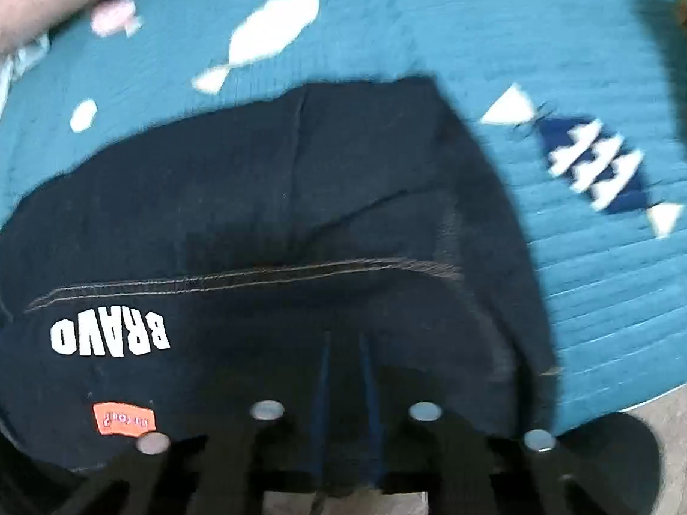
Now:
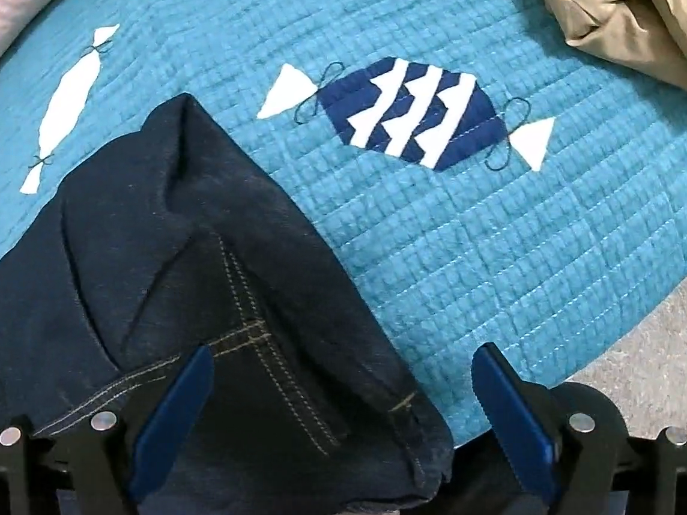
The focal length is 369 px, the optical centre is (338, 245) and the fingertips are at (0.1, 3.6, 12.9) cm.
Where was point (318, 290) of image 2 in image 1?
[520, 266]
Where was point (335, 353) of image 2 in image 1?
[520, 315]
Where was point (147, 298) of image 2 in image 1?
[360, 212]
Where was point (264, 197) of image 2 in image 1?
[493, 181]
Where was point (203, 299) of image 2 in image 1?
[414, 233]
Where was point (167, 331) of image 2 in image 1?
[366, 243]
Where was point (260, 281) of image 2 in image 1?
[474, 240]
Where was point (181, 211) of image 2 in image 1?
[432, 162]
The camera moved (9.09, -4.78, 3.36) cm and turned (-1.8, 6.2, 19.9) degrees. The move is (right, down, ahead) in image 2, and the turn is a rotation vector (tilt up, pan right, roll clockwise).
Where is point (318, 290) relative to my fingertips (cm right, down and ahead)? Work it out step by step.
Match in image 1: (520, 266)
Lens distortion: too large to triangulate
Estimated depth ≈ 18.2 cm
Right of the camera = (x - centre x) · depth / focal length = (318 - 338) · 18.2 / 369 = -1.0 cm
Down from the camera = (y - centre y) · depth / focal length = (290 - 245) · 18.2 / 369 = 2.2 cm
Offset = (right, down, depth) - fingertips = (-1.0, 2.2, 18.2) - (0.1, 3.6, 12.9) = (-1.1, -1.4, 5.3) cm
If I closed now, would that point be between the fingertips? no
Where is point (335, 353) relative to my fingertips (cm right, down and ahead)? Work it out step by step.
Match in image 1: (520, 315)
Lens distortion: too large to triangulate
Estimated depth ≈ 17.4 cm
Right of the camera ≈ -0.2 cm
Down from the camera ≈ 5.3 cm
Offset = (right, down, depth) - fingertips = (-0.2, 5.3, 17.4) - (0.1, 3.6, 12.9) = (-0.3, 1.7, 4.5) cm
If I closed now, would that point be between the fingertips? no
